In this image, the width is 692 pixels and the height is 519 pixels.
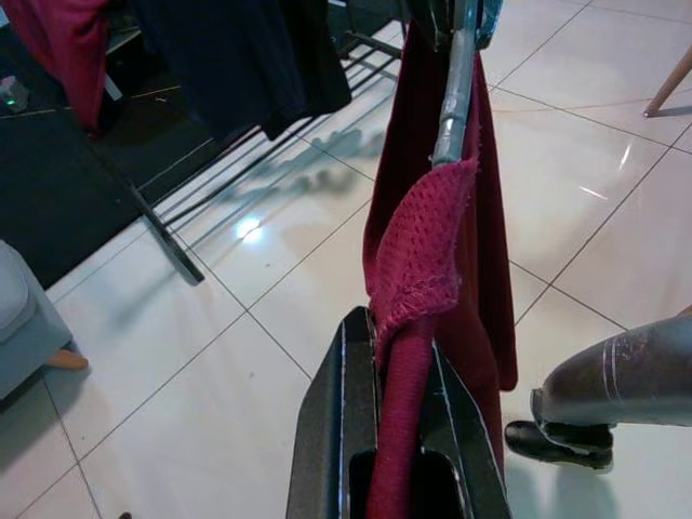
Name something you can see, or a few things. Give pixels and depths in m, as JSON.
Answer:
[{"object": "red fabric", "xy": [416, 270], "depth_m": 0.070}]

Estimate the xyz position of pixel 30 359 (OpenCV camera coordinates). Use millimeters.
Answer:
(-666, 215, 912)

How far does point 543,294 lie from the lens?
96.5 centimetres

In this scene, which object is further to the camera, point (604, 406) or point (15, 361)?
point (15, 361)

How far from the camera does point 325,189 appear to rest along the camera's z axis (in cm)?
128.1

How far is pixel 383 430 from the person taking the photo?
0.065 metres

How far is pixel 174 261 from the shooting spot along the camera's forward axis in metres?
1.243

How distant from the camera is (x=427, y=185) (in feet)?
0.258

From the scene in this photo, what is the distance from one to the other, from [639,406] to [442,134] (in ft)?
1.447

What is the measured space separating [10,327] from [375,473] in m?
1.056

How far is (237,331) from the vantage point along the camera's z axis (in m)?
1.069

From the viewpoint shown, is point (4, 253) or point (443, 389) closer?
point (443, 389)

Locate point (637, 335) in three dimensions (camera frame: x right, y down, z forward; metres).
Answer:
(0.281, 0.076, 0.423)

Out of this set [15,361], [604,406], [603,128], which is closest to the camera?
[604,406]

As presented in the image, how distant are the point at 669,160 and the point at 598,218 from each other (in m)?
0.262

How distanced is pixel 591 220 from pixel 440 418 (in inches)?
44.82

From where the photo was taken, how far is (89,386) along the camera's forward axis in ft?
3.512

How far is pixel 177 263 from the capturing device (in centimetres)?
123.6
